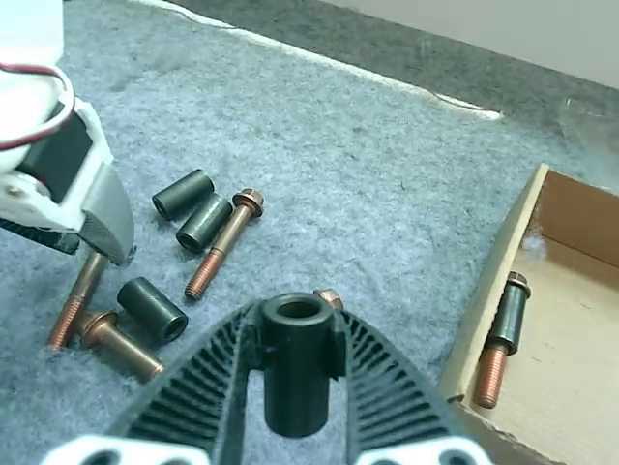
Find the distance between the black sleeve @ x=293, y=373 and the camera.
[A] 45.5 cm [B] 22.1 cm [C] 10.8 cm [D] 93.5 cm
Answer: C
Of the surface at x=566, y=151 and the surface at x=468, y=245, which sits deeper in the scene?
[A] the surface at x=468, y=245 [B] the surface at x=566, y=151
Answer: B
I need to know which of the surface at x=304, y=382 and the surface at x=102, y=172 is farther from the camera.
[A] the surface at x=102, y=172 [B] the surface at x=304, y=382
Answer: A
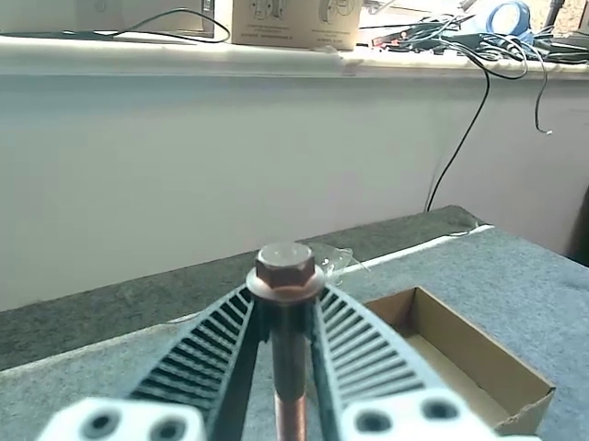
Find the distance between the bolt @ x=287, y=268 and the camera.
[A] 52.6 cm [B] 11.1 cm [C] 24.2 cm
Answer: B
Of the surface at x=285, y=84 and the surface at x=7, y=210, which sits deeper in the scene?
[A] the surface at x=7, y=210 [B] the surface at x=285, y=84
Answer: B
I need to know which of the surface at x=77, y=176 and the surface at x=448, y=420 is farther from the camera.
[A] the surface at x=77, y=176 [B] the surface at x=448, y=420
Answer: A
